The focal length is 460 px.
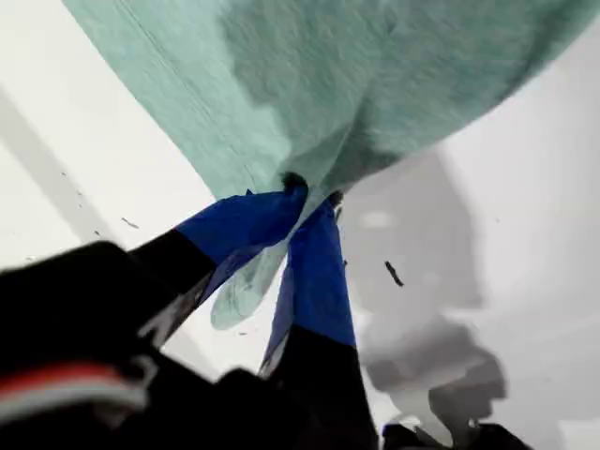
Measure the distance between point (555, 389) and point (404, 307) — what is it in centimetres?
8.8

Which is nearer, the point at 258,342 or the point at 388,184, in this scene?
the point at 388,184

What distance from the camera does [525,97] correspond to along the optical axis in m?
0.164

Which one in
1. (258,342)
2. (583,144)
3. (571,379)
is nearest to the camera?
(583,144)

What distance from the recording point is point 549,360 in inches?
9.13

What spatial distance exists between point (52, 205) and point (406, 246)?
0.220 m

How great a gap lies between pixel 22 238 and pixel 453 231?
286 millimetres

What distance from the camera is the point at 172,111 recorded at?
8.28 inches

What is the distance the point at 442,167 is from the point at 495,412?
0.531 feet

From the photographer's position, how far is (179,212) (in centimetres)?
25.9

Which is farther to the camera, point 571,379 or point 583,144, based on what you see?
point 571,379

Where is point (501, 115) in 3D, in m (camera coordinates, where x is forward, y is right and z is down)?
(0.171, 0.075, -0.041)

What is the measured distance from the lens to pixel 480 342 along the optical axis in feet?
0.788

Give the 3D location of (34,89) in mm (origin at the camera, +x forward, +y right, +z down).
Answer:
(240, -136, -70)

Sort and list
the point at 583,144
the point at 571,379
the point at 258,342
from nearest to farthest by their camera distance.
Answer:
the point at 583,144 → the point at 571,379 → the point at 258,342

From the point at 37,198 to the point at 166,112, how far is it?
0.134 m

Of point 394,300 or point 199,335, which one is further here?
point 199,335

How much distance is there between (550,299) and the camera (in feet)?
0.692

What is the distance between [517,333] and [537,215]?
70 mm

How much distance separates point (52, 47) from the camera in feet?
0.722

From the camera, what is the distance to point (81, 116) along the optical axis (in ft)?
0.789

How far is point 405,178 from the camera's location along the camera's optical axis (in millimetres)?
199

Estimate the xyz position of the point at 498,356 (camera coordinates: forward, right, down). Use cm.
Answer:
(24.1, 10.5, 6.8)
